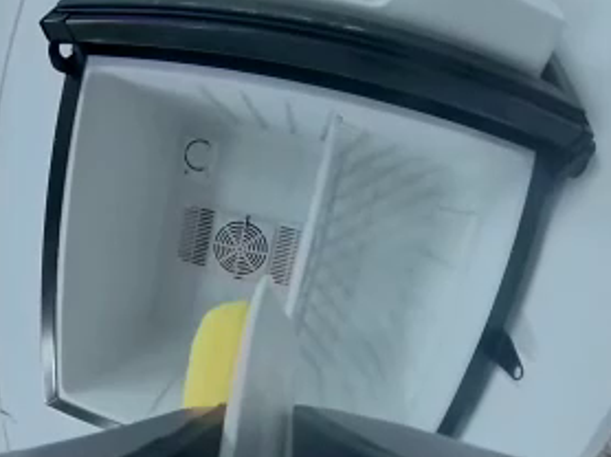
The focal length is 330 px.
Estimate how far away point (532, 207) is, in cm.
25.0
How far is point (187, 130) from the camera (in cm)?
46.9
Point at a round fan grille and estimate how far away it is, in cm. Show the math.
Pixel: (240, 244)
Endpoints: (240, 220), (240, 275)
Span in the image = 275 − 220 = 55 px
Physical span ≈ 8.3 cm
Distance from the camera = focal length × physical span ÷ span in the image = 330 × 8.3 ÷ 55 = 49.8 cm
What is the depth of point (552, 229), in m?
0.254
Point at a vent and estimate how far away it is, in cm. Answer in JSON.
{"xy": [196, 225], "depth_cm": 49.8}
